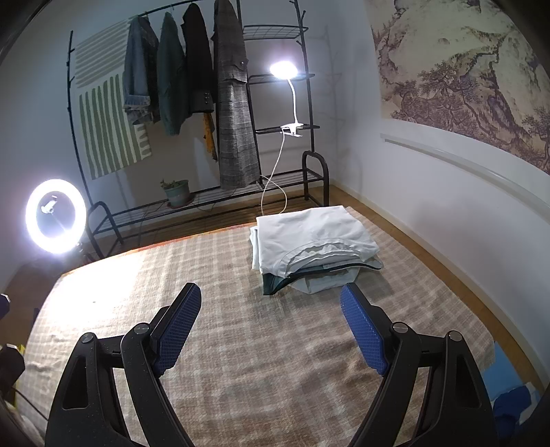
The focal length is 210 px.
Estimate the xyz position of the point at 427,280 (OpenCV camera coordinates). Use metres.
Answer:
(0.334, 0.111, 0.354)

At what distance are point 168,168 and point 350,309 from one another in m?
1.513

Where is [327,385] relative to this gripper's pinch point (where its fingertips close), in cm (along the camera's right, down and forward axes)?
(7.6, 17.7, 9.4)

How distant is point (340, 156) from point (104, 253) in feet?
6.091

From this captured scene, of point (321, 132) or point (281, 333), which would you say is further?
point (321, 132)

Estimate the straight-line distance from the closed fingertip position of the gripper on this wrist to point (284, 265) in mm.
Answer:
252

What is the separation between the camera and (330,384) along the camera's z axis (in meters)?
0.224

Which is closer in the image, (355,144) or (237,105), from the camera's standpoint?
(237,105)

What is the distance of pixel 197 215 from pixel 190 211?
0.216ft

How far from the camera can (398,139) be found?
858 millimetres

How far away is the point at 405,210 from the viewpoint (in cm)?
97.5

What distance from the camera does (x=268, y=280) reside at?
382mm

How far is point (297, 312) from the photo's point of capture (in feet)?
1.137

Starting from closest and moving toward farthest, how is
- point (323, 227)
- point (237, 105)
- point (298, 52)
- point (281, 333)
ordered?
point (281, 333) → point (323, 227) → point (237, 105) → point (298, 52)

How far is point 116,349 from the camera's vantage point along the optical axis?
55 millimetres

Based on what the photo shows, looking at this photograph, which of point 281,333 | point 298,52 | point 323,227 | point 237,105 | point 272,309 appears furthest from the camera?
point 298,52

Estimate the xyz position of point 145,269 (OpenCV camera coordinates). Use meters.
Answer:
(-0.337, 0.108, 0.486)

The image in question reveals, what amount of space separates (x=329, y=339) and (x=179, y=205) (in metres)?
1.017

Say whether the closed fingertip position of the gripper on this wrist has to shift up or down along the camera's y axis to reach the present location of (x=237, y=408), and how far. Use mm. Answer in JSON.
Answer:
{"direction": "down", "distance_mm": 204}

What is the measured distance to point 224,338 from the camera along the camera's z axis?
311mm

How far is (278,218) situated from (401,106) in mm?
857

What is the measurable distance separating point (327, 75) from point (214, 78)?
0.990 metres

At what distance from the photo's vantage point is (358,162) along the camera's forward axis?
1.312 m

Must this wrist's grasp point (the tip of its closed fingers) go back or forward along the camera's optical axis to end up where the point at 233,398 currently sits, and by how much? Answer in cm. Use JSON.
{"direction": "forward", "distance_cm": 9.0}

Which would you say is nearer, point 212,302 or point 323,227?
point 212,302

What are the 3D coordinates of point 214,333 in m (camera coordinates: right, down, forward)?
(-0.097, 0.178, 0.321)

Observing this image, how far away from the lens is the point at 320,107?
1353 mm
